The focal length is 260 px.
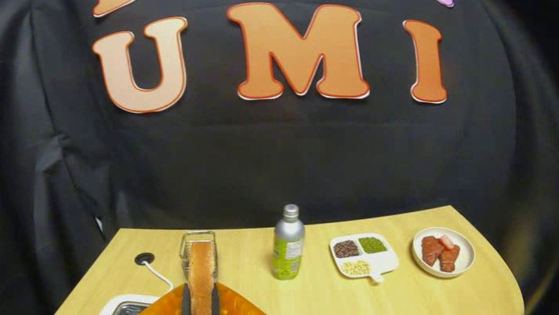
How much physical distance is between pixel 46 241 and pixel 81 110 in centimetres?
52.3

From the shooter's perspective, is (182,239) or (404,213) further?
(404,213)

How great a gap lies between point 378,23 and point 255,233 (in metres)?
0.779

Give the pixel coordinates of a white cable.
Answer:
[157,274]

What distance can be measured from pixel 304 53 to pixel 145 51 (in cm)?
43.6

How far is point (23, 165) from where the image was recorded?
46.9 centimetres

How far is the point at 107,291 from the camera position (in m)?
0.400

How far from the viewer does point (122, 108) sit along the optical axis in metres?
0.662

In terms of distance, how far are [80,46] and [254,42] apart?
1.816ft

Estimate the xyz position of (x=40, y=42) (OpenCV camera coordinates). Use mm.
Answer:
(-737, -494, 495)

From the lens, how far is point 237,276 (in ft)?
1.688

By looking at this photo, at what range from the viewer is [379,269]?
51.7 cm

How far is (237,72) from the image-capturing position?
64.2 cm

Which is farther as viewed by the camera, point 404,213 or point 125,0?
point 404,213

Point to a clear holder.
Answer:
[186, 251]

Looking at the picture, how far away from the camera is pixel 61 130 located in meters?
0.616

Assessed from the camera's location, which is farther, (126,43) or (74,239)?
(74,239)

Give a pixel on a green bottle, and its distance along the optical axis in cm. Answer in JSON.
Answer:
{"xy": [288, 243], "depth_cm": 46.5}

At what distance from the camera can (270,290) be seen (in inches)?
18.66

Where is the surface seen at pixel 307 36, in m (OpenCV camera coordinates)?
(0.098, -0.361, 0.611)
